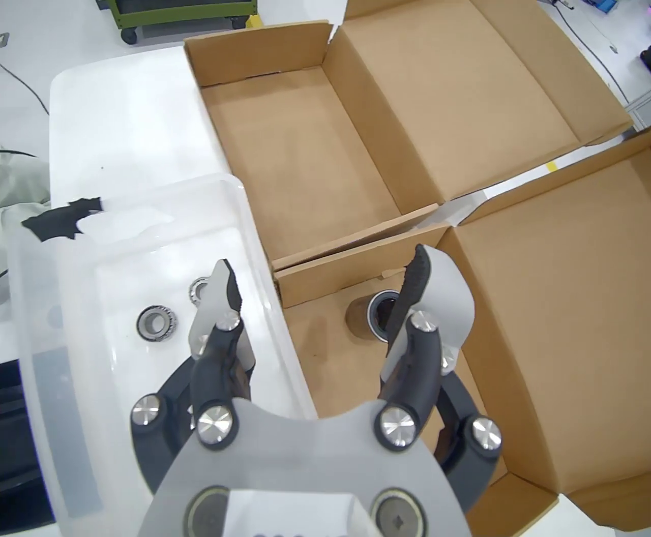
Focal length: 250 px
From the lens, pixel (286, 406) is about 261 mm away.
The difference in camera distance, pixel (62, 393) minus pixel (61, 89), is -83 mm.
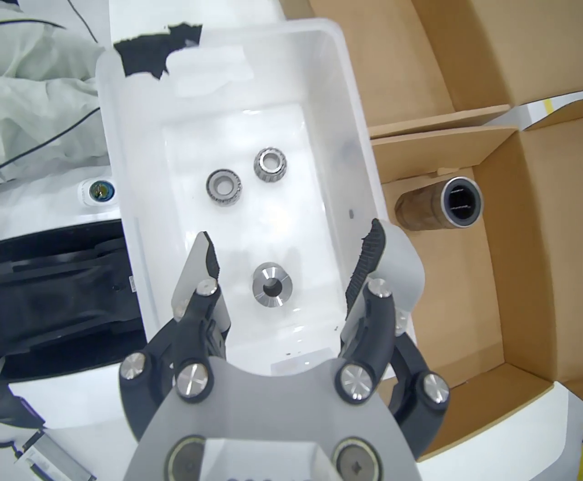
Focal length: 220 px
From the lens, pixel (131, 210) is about 149 mm away.
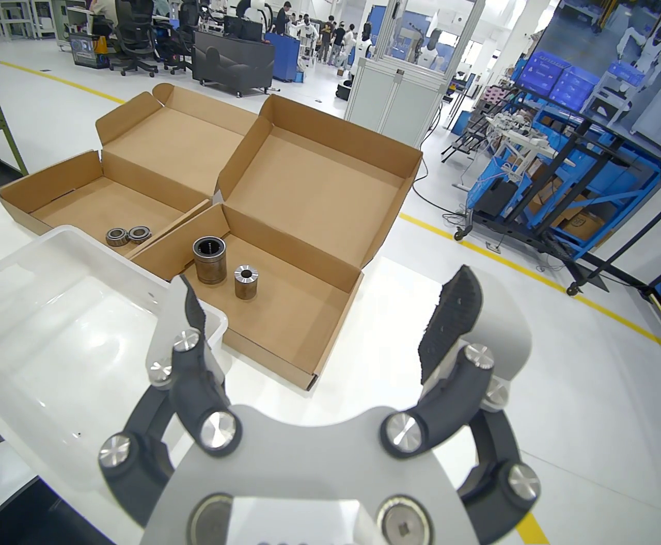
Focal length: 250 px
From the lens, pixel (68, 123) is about 1743 mm away.
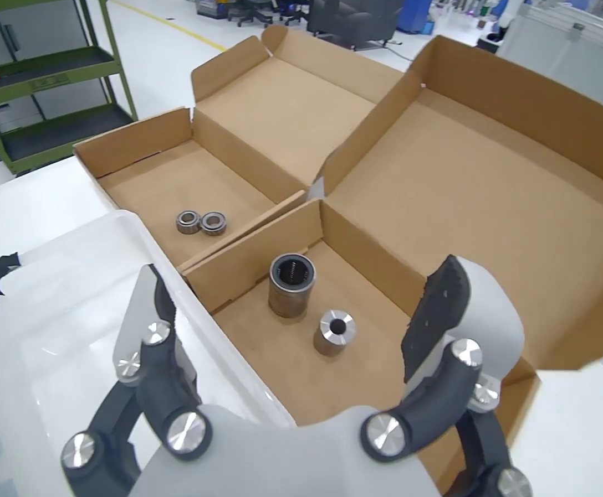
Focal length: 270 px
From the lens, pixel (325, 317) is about 281 mm away.
